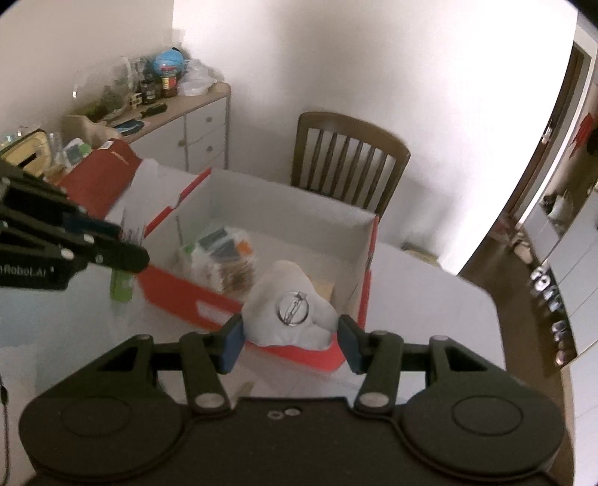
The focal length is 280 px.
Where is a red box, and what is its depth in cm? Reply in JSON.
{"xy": [176, 286], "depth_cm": 28.6}
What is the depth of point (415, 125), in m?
0.897
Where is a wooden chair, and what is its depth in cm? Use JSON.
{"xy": [346, 165], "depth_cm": 109.3}
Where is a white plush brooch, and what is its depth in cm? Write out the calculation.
Position in the image: (290, 312)
Edge pixels: (246, 301), (333, 307)
Span in the image = √((333 - 246)² + (307 - 301)²) = 87 px
Actual span ≈ 4.5 cm
Distance = focal length × actual span / span in the image = 280 × 4.5 / 87 = 14.5 cm
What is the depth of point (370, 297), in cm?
42.6
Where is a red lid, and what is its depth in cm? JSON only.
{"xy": [101, 176], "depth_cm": 47.5}
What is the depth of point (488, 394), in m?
0.049
